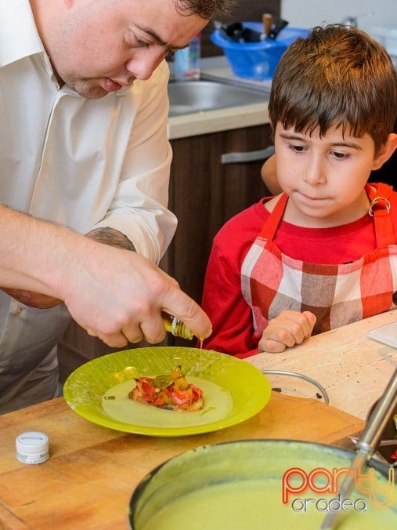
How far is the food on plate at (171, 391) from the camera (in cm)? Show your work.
Edge pixels: (128, 393), (204, 401)
Real size ≈ 9.6 cm
Size in pixels = √((204 - 128)² + (401 - 393)²) = 76 px
Focal length ≈ 920 px
Depth = focal length · real size / size in pixels = 920 · 9.6 / 76 = 116.2 cm
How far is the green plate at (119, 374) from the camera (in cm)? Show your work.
Edge pixels: (63, 391), (271, 391)
Real size ≈ 27.1 cm
Size in pixels = 271 - 63 = 208 px
Depth = focal length · real size / size in pixels = 920 · 27.1 / 208 = 119.9 cm
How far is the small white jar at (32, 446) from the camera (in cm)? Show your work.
Edge pixels: (15, 447), (49, 447)
Real size ≈ 3.7 cm
Size in pixels = 49 - 15 = 34 px
Depth = focal length · real size / size in pixels = 920 · 3.7 / 34 = 100.1 cm
